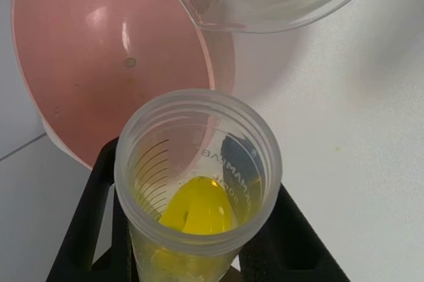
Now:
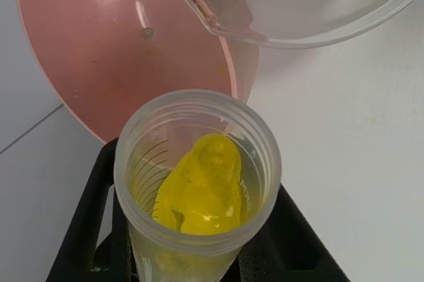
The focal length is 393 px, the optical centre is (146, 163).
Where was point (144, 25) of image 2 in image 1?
[128, 54]
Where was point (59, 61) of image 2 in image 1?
[44, 80]
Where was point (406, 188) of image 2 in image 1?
[371, 219]
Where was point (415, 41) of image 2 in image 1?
[375, 74]
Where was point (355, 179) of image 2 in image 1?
[324, 211]
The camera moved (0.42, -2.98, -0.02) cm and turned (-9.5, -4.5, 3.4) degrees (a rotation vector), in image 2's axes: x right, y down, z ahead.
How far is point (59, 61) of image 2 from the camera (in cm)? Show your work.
Same point in image 1: (44, 80)
Lens distortion: small
Corrected for the turn = (44, 80) rotated by (9.5, 4.5, -3.4) degrees = (65, 17)
Parallax in y = 17 - 61 = -44 px
Pixels from centre = 17 - 163 = -146 px
Depth = (focal length * move down - pixels from centre * move ahead) / parallax = (393 * (-2.98) - (-146) * (-0.02)) / (-44) = (-1171.14 - 2.92) / (-44) = -1174.06 / (-44) = 26.7 cm
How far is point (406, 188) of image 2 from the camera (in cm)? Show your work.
Same point in image 1: (371, 219)
Lens distortion: small
Corrected for the turn = (371, 219) rotated by (9.5, 4.5, -3.4) degrees = (413, 140)
Parallax in y = 140 - 188 = -48 px
Pixels from centre = 140 - 163 = -23 px
Depth = (focal length * move down - pixels from centre * move ahead) / parallax = (393 * (-2.98) - (-23) * (-0.02)) / (-48) = (-1171.14 - 0.46) / (-48) = -1171.6 / (-48) = 24.4 cm
